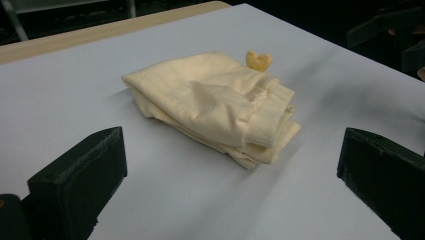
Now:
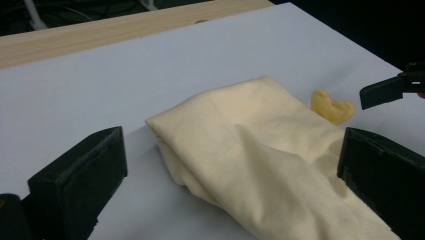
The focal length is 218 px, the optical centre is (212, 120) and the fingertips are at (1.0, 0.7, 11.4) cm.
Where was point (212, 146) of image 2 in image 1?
[169, 88]
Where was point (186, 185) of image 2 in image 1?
[153, 115]
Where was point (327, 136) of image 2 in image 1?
[253, 78]
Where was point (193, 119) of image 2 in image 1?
[155, 74]
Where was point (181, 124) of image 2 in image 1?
[146, 76]
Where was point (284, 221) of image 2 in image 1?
[209, 113]
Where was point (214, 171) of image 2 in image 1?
[167, 98]
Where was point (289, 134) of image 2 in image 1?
[228, 81]
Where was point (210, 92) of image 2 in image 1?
[170, 60]
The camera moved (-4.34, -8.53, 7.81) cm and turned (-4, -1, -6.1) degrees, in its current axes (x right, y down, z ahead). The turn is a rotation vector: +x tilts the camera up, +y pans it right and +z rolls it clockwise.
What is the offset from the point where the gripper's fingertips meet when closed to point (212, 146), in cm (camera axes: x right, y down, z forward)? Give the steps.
Same point in image 1: (169, 88)
Lens distortion: small
Corrected for the turn = (169, 88) rotated by (4, 1, 6.1) degrees = (177, 68)
Shift in y = 68 - 146 = -78 px
Pixels from centre = 68 - 120 = -52 px
Depth = (focal length * move down - pixels from centre * move ahead) / shift = (218 * (-8.53) - (-52) * 7.81) / (-78) = (-1859.54 - (-406.12)) / (-78) = -1453.42 / (-78) = 18.6 cm
Right of the camera = (x - centre x) * depth / focal length = (212 - 212) * 18.6 / 218 = 0.0 cm
Down from the camera = (y - centre y) * depth / focal length = (146 - 120) * 18.6 / 218 = 2.2 cm
Offset = (right, down, depth) - fingertips = (0.0, 2.2, 18.6) - (1.0, 0.7, 11.4) = (-1.0, 1.5, 7.2) cm
Would closing now pinch that exact spot? no
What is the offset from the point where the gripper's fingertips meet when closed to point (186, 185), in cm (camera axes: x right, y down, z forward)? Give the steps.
Same point in image 1: (153, 115)
Lens distortion: small
Corrected for the turn = (153, 115) rotated by (4, 1, 6.1) degrees = (158, 94)
Shift in y = 94 - 185 = -91 px
Pixels from centre = 94 - 120 = -26 px
Depth = (focal length * move down - pixels from centre * move ahead) / shift = (218 * (-8.53) - (-26) * 7.81) / (-91) = (-1859.54 - (-203.06)) / (-91) = -1656.48 / (-91) = 18.2 cm
Right of the camera = (x - centre x) * depth / focal length = (186 - 212) * 18.2 / 218 = -2.2 cm
Down from the camera = (y - centre y) * depth / focal length = (185 - 120) * 18.2 / 218 = 5.4 cm
Offset = (right, down, depth) - fingertips = (-2.2, 5.4, 18.2) - (1.0, 0.7, 11.4) = (-3.2, 4.7, 6.8) cm
Would closing now pinch that exact spot? no
